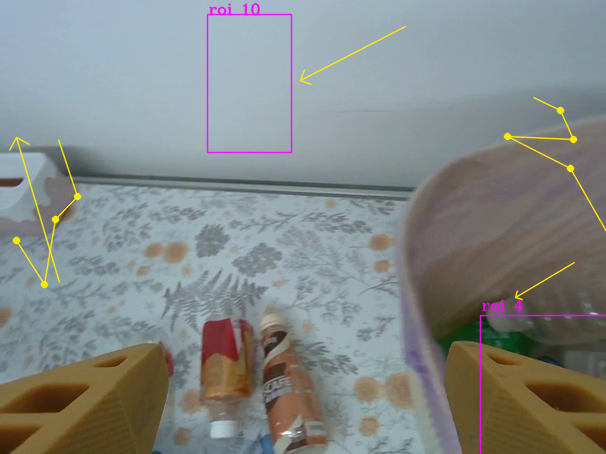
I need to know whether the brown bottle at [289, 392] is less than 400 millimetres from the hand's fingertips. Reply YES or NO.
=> YES.
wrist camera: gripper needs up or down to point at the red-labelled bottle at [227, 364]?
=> down
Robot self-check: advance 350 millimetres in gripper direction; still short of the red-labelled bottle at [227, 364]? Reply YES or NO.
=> NO.
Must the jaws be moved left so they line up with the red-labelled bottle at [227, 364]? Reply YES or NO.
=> YES.
